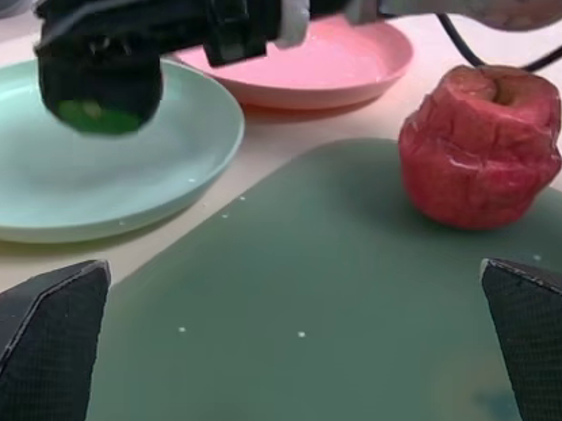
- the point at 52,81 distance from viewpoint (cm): 23.4
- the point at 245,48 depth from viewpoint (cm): 24.3
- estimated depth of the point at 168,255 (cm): 24.7
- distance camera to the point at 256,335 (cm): 21.2
